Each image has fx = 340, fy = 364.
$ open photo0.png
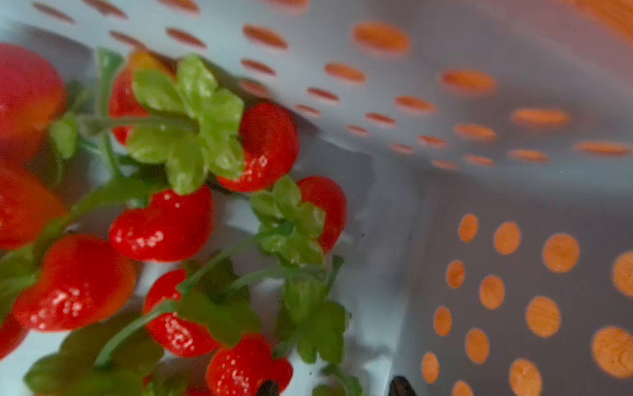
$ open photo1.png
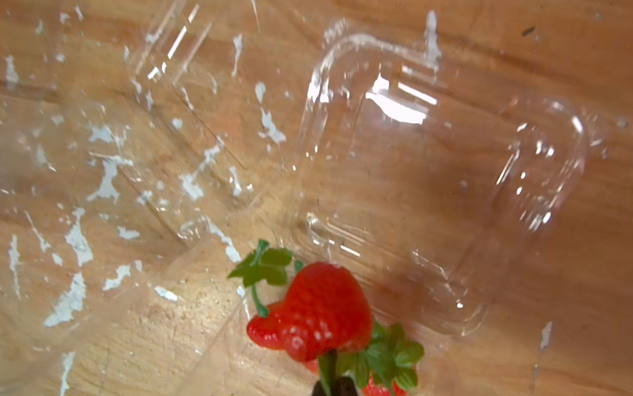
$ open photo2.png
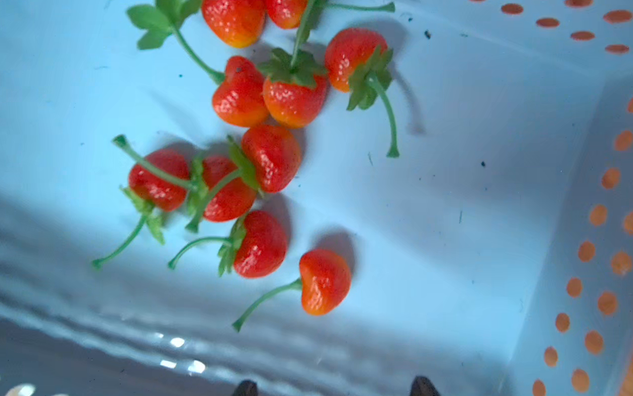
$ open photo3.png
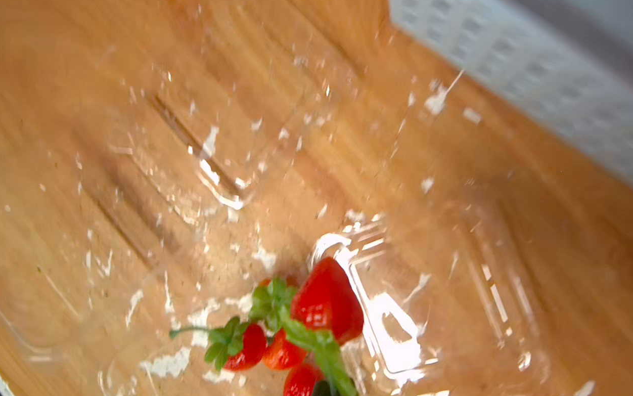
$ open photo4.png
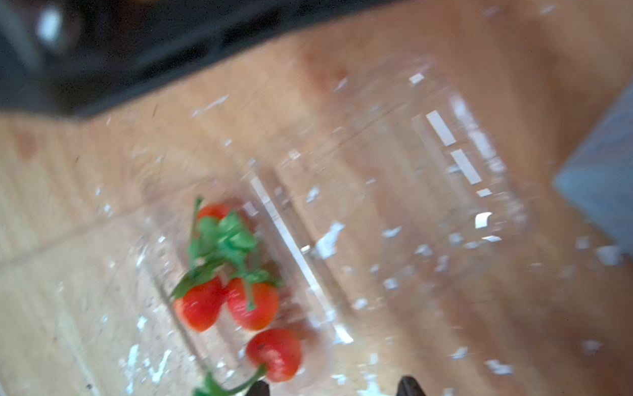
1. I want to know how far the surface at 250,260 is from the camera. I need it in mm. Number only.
178
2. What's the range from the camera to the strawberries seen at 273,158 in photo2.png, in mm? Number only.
142
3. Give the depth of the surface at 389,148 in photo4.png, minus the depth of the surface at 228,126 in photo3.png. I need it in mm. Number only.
-44
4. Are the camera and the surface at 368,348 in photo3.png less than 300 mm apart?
Yes.
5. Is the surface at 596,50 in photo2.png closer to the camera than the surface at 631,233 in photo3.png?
Yes.
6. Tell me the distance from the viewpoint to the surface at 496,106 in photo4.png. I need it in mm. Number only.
171
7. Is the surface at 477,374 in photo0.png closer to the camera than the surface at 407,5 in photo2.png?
Yes.
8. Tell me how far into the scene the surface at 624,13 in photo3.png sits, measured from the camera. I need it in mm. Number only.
168
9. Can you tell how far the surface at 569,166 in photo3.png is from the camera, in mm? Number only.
176
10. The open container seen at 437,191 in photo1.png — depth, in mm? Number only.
163
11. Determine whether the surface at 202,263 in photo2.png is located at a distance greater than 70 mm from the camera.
Yes.
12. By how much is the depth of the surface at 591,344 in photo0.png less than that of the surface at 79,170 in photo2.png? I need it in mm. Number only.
97
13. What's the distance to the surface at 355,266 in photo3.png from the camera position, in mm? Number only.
201
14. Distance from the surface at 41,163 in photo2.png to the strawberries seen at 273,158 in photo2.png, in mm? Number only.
108
